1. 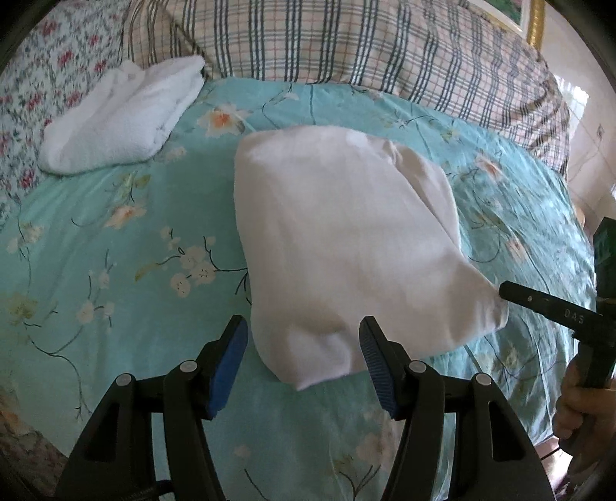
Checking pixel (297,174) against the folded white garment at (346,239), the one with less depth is the folded white garment at (346,239).
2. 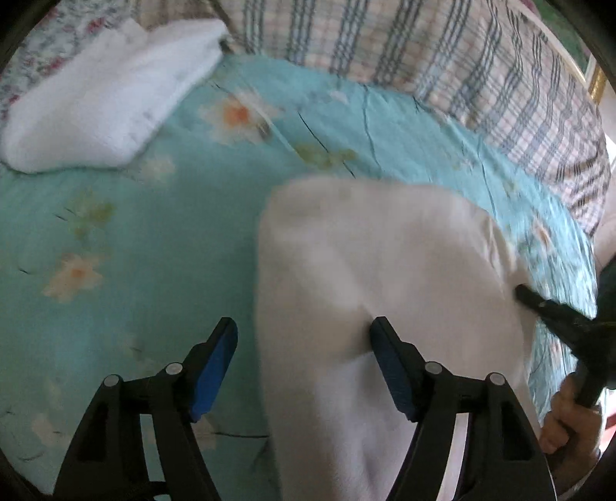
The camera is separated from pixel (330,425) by 7.6 cm.
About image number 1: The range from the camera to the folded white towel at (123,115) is 26.0 cm.
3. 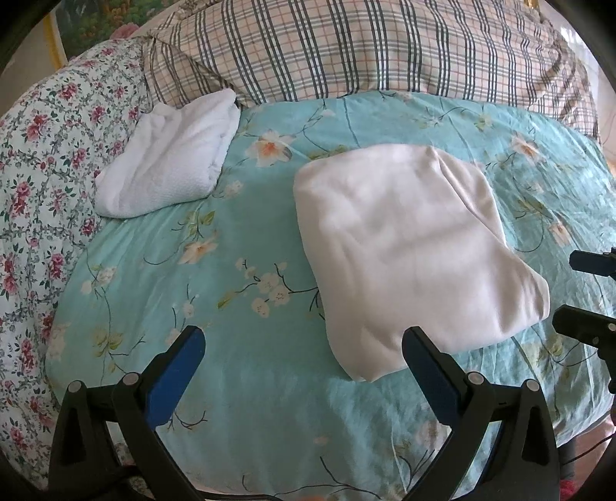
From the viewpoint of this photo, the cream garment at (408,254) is 20.2 cm away.
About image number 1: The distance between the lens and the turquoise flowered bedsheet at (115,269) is 19.5 cm.
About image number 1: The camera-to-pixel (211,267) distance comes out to 21.5 cm.
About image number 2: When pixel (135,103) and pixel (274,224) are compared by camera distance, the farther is pixel (135,103).
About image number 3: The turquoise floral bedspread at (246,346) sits 23.1 cm from the camera.
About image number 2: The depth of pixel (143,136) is 19.7 cm.
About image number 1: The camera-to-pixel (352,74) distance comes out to 41.1 cm.
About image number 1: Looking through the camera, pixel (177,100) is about 34.7 cm away.
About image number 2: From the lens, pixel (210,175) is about 19.0 cm away.
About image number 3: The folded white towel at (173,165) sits 36.9 cm from the camera.
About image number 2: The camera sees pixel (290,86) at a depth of 27.5 cm.
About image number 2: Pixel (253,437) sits 10.6 cm from the camera.
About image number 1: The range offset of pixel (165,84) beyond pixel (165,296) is 12.1 cm.
